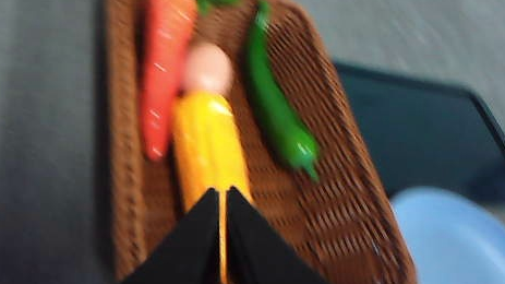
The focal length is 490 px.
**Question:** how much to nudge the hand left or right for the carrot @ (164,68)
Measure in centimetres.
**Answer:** It's 4.5 centimetres to the left.

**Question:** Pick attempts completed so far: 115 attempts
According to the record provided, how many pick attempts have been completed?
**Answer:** 115 attempts

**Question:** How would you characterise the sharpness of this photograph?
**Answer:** The photograph is noticeably blurry.

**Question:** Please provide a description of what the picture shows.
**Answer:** A dark gripper is positioned over a brown woven basket holding a yellow item, a green pepper-shaped item and an orange-red item, with a light blue object and a dark object beside the basket.

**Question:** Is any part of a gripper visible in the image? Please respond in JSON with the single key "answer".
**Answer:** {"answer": "yes"}

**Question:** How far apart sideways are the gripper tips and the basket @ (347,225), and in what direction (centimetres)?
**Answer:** Roughly 8.9 centimetres to the right.

